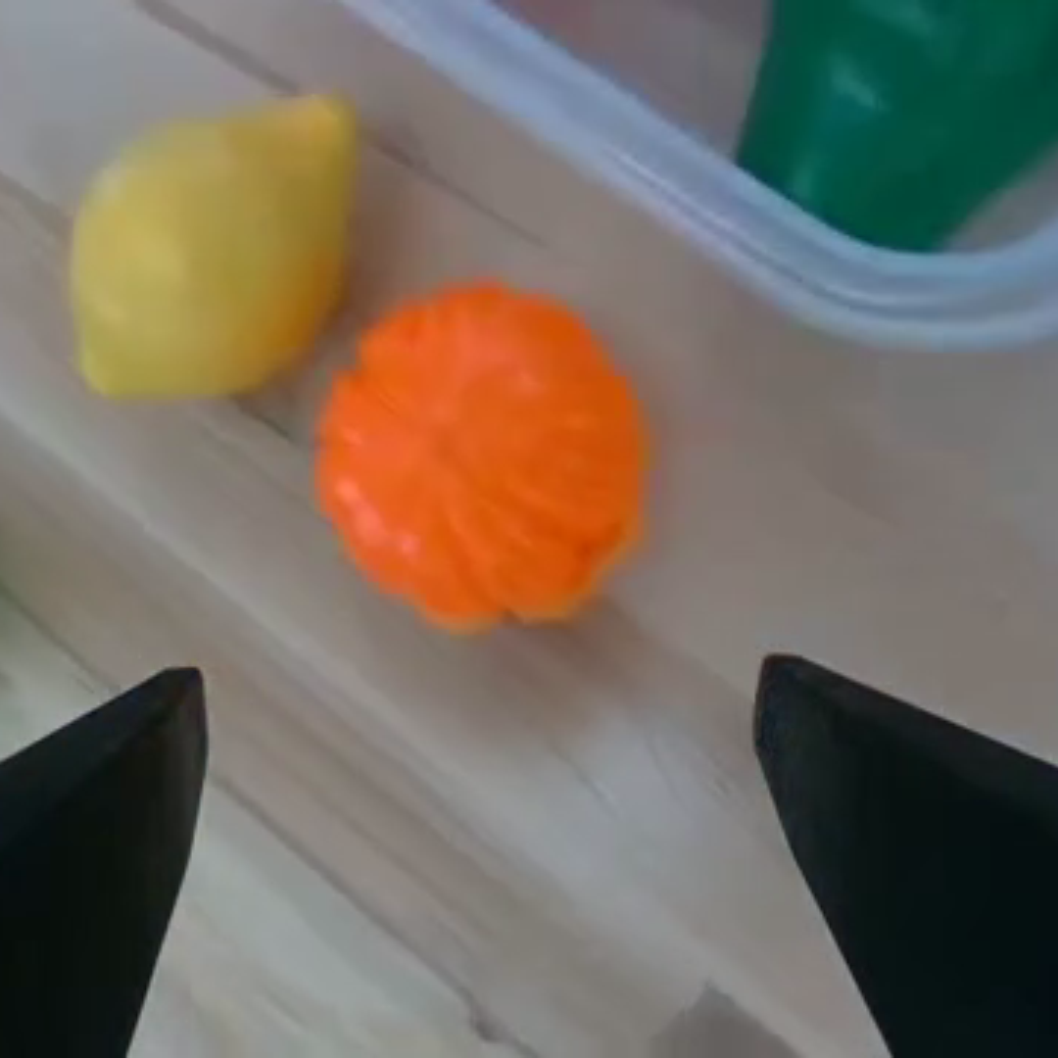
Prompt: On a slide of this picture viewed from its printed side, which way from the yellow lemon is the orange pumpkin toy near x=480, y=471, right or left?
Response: right

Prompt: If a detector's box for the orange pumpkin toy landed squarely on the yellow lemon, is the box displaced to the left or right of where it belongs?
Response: left

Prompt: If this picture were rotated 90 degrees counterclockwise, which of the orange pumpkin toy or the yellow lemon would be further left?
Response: the yellow lemon

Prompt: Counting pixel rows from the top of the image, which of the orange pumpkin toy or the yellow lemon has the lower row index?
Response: the yellow lemon

